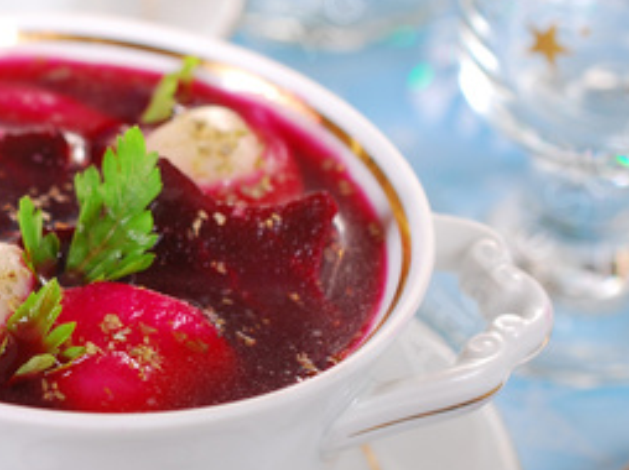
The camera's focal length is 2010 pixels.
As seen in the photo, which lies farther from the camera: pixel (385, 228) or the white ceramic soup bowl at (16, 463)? Pixel (385, 228).
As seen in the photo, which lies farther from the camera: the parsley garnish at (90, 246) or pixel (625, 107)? Pixel (625, 107).
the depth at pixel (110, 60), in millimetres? 413 millimetres.
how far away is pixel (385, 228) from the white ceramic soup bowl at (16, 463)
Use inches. 3.8 inches.
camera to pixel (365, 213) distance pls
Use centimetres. 38.3 centimetres.
